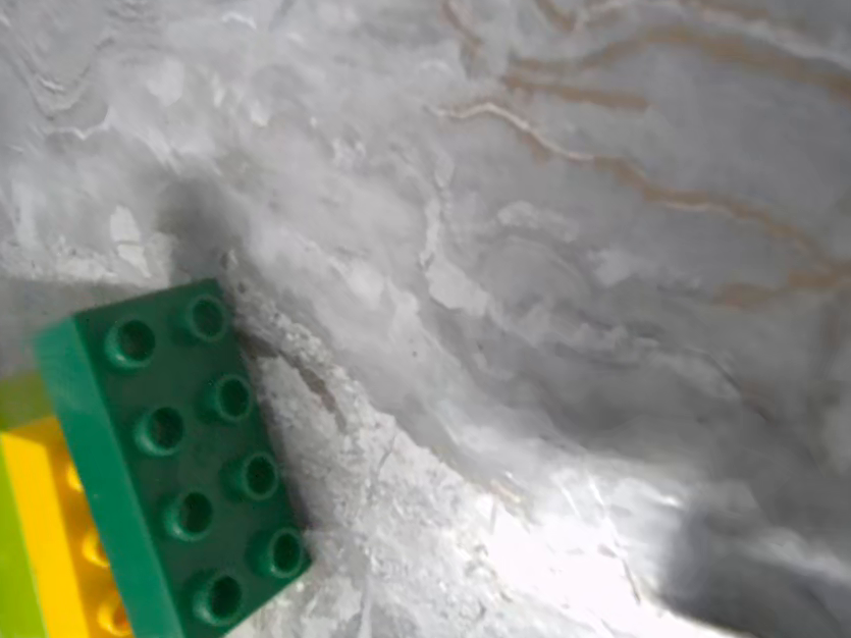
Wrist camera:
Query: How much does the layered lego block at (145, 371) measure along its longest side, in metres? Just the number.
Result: 0.060
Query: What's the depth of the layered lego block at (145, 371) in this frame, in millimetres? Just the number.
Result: 126
